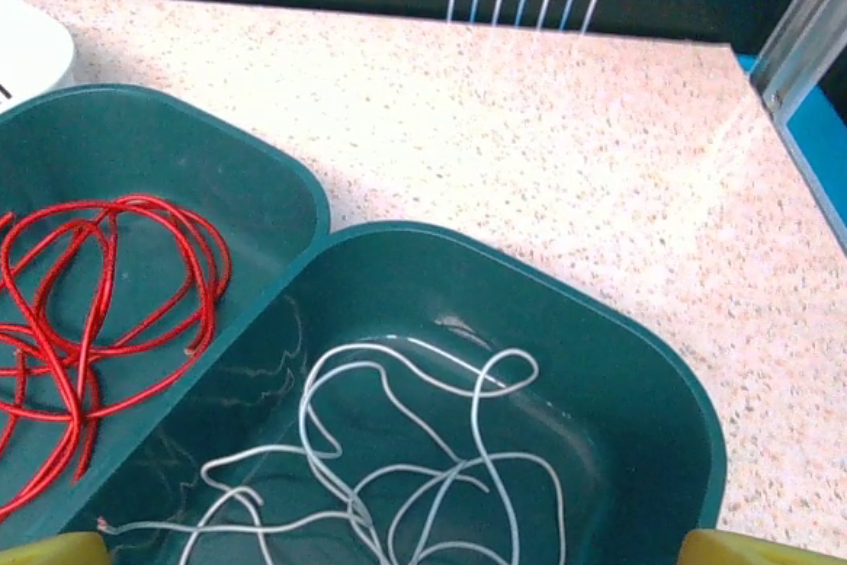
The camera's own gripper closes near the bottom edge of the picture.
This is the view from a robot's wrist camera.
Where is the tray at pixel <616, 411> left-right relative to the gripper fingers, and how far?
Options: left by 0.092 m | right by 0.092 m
right by 0.092 m
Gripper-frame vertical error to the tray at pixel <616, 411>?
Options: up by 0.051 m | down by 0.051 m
down by 0.051 m
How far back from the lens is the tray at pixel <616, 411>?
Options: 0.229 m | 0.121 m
0.229 m
